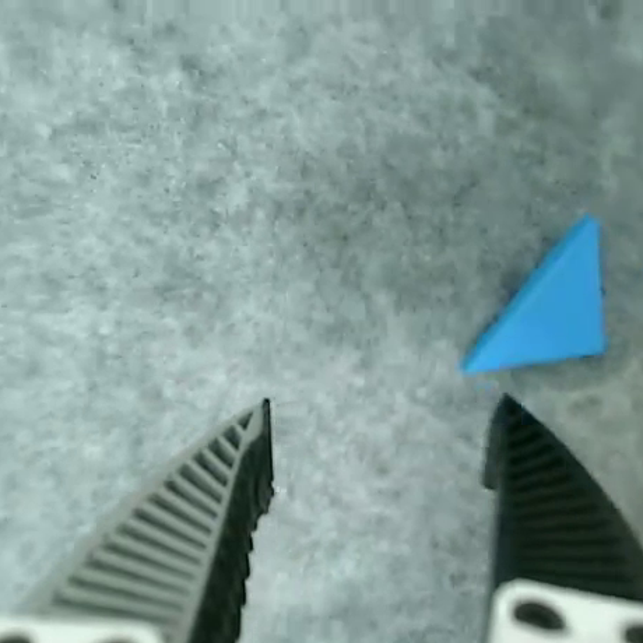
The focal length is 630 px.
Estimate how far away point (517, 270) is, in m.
0.158
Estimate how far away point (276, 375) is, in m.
0.164
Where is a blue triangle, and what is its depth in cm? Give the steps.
Position in the image: (552, 322)
Opposite edges: (521, 289), (600, 353)
Span in pixels = √((600 - 521)² + (353 - 289)²) = 102 px
True span ≈ 2.6 cm
Depth = focal length · true span / span in pixels = 630 · 2.6 / 102 = 16.1 cm
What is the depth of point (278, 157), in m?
0.150
